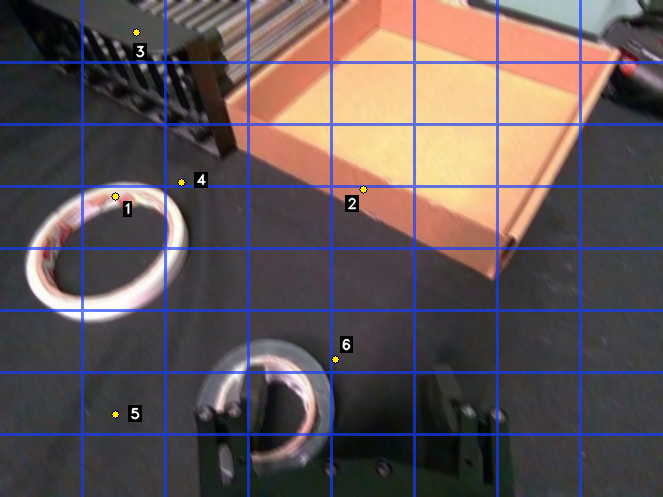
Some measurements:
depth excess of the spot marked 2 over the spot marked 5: 4.8 cm
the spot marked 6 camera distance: 21.0 cm
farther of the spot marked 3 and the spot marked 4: the spot marked 4
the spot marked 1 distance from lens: 26.6 cm
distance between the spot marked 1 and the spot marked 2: 16.2 cm
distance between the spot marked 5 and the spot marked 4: 15.3 cm
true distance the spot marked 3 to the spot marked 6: 21.1 cm
